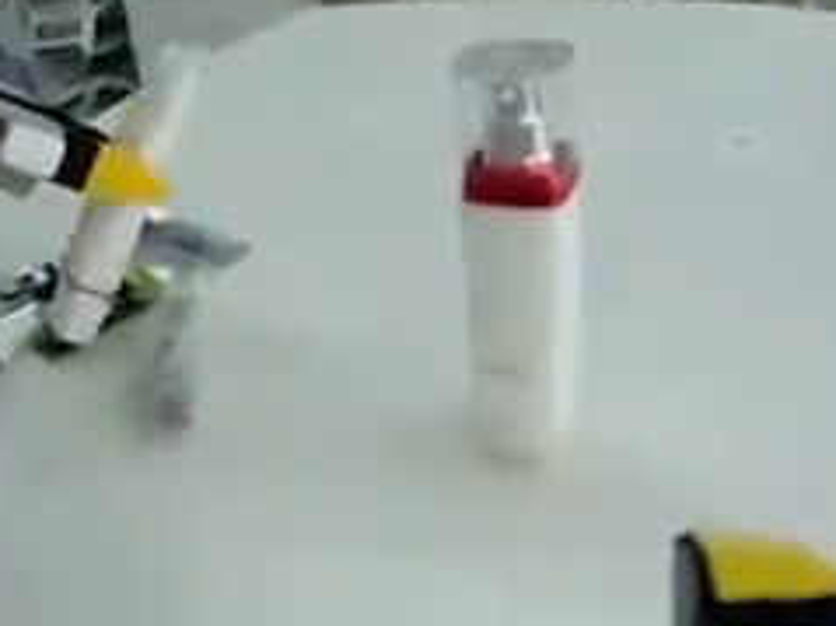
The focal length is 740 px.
If tape were laid horizontally from the left edge of the picture, which would it reach using less tape, the bottle at (519, 155) or the white tube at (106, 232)?
A: the white tube
B: the bottle
A: the white tube
In normalised coordinates running from -1 at the right edge to +1 at the left edge, is the white tube's horizontal coordinate negative or positive?
A: negative
B: positive
B: positive
